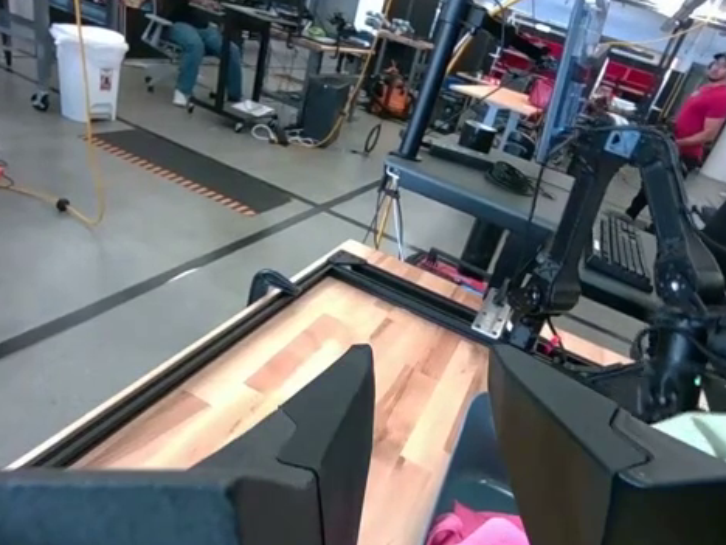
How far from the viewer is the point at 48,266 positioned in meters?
2.242

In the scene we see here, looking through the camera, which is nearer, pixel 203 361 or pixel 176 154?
pixel 203 361

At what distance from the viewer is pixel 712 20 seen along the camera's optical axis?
161.70 inches

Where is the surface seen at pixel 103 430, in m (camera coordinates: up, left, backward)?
(-0.164, 0.268, -0.528)

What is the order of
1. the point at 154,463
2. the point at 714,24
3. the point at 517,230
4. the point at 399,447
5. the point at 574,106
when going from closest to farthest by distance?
1. the point at 154,463
2. the point at 399,447
3. the point at 517,230
4. the point at 574,106
5. the point at 714,24

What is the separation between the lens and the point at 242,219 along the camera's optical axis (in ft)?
10.129

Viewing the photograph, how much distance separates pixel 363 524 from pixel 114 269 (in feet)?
7.071

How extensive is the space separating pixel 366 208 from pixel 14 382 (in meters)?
2.508

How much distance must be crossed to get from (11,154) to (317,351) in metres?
3.223

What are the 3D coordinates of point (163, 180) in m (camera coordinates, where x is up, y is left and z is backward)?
(0.589, 1.282, -3.308)

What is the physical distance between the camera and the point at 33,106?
12.631 ft

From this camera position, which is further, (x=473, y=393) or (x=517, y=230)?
(x=517, y=230)

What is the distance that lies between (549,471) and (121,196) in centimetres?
326.1

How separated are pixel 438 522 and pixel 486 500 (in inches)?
4.58

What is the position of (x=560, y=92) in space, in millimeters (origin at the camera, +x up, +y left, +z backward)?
(383, -422, -1053)

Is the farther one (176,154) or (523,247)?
(176,154)

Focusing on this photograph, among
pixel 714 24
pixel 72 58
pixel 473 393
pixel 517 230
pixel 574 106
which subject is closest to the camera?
pixel 473 393

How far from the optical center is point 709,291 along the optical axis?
57.2 cm

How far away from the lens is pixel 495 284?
1.167 meters

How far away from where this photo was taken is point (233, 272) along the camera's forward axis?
2.549 metres

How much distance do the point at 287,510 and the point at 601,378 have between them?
33.81 inches

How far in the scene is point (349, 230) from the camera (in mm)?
3331

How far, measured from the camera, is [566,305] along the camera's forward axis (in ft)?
2.597
